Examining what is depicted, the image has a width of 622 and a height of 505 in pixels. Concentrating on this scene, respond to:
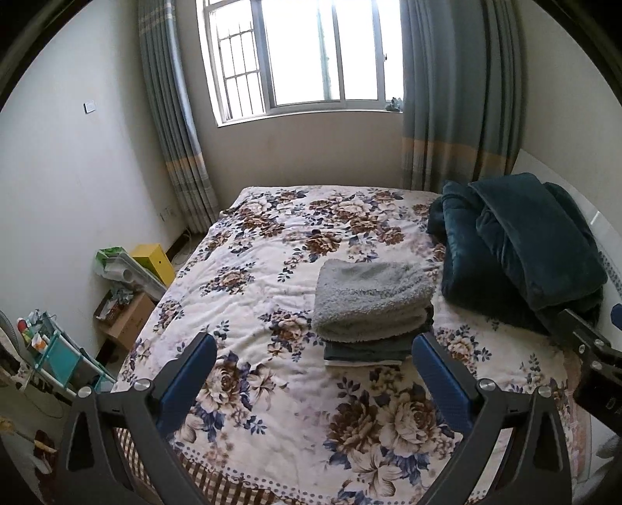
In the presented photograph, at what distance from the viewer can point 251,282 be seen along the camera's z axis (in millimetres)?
958

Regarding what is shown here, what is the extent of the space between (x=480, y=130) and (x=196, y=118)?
2159mm

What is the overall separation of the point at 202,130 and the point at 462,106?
1982mm

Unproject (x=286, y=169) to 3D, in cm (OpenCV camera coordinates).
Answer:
(-19.6, -65.5, 180.3)

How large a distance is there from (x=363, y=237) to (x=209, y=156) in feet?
5.076

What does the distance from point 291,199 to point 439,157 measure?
105.5 centimetres

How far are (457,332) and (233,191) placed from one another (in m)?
1.977

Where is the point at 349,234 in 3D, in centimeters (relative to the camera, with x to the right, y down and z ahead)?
(18.6, -8.6, 113.3)

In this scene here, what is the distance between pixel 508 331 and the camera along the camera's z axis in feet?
2.046

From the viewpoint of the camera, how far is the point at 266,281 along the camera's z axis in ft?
3.124

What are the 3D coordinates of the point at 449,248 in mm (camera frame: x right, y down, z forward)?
(573, -22, 872)

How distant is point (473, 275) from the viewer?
2.224 feet

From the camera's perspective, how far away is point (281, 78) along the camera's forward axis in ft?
4.838

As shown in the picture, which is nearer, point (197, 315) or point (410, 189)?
point (197, 315)

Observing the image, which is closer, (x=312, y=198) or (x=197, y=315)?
(x=197, y=315)

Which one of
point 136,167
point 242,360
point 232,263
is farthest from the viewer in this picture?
point 136,167

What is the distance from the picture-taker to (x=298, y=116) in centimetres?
152.4

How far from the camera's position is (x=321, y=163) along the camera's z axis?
171.8cm

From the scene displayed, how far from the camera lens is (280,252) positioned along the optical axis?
3.561 ft

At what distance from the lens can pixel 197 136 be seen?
5.640 ft

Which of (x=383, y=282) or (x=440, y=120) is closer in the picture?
(x=383, y=282)

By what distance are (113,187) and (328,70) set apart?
5.951ft

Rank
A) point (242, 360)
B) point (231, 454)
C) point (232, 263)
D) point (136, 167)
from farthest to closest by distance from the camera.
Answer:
point (136, 167) > point (232, 263) > point (242, 360) > point (231, 454)
